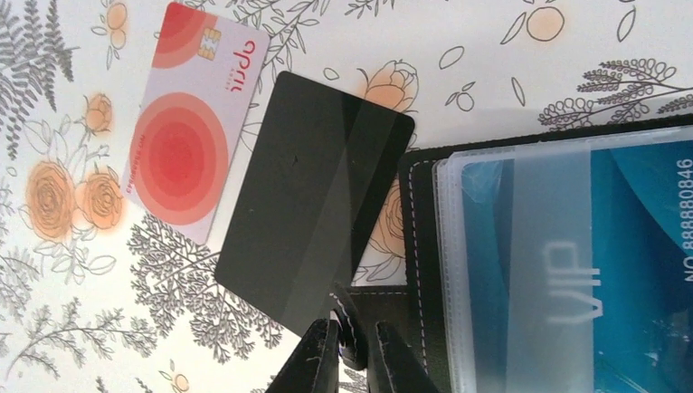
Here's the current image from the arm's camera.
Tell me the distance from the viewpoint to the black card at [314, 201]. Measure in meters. about 0.136 m
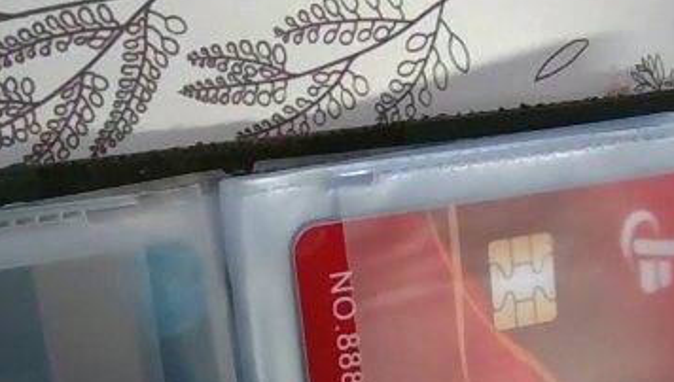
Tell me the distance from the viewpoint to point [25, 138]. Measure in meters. about 0.083 m
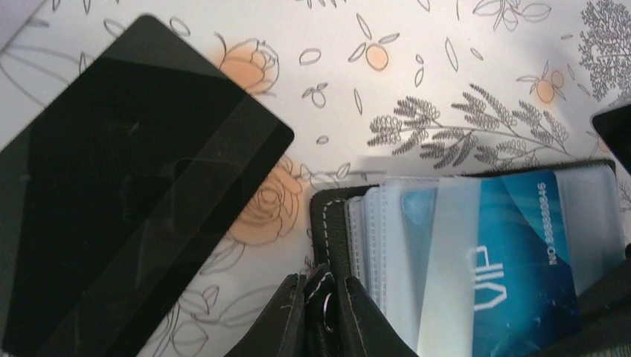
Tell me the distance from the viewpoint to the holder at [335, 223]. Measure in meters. about 0.099 m
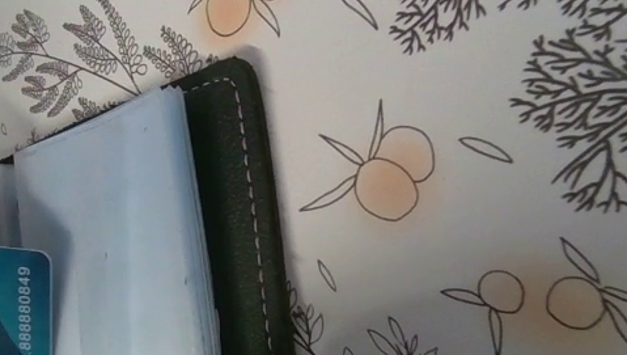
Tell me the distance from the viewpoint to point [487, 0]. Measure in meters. about 0.081 m
